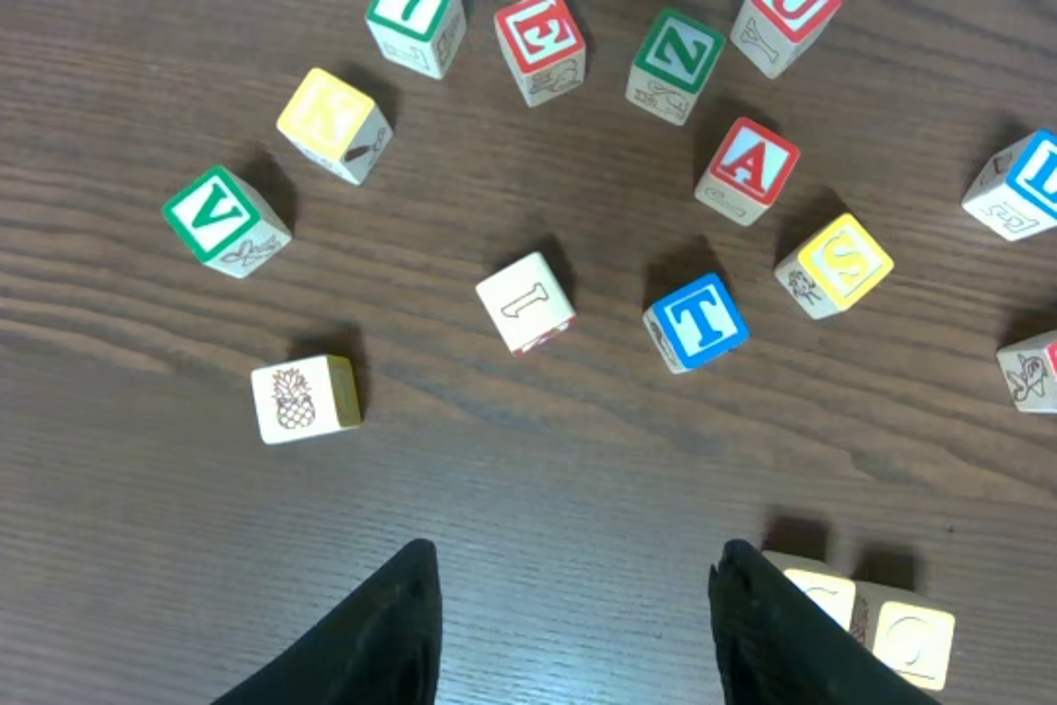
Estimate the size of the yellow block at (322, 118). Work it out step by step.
True size ≈ 3.0 cm
Edge pixels: (305, 146), (345, 83)
Apparent size = sqrt((345 - 305)^2 + (146 - 83)^2) = 75 px
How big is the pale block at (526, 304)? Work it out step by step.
True size ≈ 3.3 cm
Edge pixels: (506, 269), (548, 340)
Apparent size = sqrt((548 - 506)^2 + (340 - 269)^2) = 82 px
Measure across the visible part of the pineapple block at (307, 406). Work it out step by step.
True size ≈ 2.9 cm
Edge pixels: (298, 362), (313, 435)
Apparent size = sqrt((313 - 298)^2 + (435 - 362)^2) = 75 px
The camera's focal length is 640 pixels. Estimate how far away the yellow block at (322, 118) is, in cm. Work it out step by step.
Depth = focal length * true size / apparent size = 640 * 3.0 / 75 = 25.6 cm
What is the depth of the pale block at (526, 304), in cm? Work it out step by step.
Depth = focal length * true size / apparent size = 640 * 3.3 / 82 = 25.8 cm
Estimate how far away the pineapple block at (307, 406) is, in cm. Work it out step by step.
Depth = focal length * true size / apparent size = 640 * 2.9 / 75 = 24.7 cm
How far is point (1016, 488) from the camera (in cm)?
28.2
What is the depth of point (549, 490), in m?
0.28
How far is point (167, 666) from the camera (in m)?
0.27
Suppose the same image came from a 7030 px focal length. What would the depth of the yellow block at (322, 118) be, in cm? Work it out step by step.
Depth = focal length * true size / apparent size = 7030 * 3.0 / 75 = 281.2 cm
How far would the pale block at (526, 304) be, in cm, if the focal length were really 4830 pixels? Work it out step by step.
Depth = focal length * true size / apparent size = 4830 * 3.3 / 82 = 194.4 cm
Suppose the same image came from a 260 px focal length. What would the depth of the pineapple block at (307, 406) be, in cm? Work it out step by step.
Depth = focal length * true size / apparent size = 260 * 2.9 / 75 = 10.1 cm
